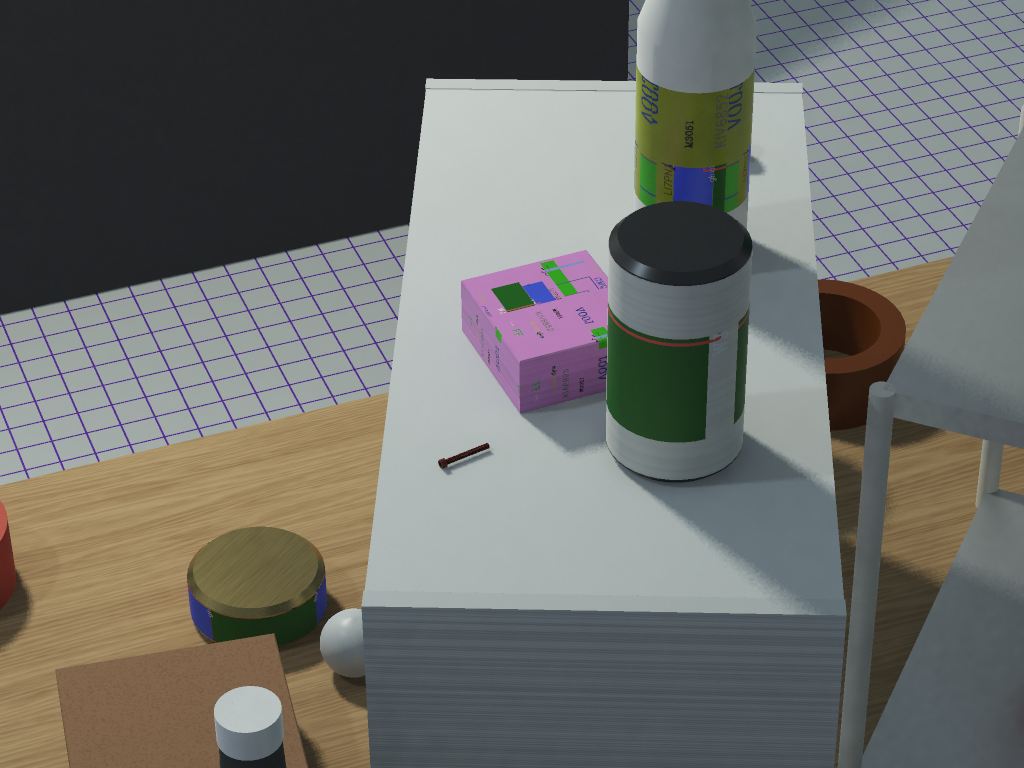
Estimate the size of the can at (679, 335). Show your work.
Actual size ≈ 13.4 cm
Endpoints: (677, 482), (681, 201)
Size in the image = sqrt((681 - 677)^2 + (482 - 201)^2) = 281 px
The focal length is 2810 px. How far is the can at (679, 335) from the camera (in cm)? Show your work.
Distance from the camera = focal length * actual size / size in the image = 2810 * 13.4 / 281 = 134.0 cm
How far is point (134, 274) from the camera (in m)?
3.142
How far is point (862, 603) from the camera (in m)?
1.511
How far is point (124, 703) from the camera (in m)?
1.602
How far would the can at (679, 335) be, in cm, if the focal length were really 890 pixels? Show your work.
Distance from the camera = focal length * actual size / size in the image = 890 * 13.4 / 281 = 42.4 cm
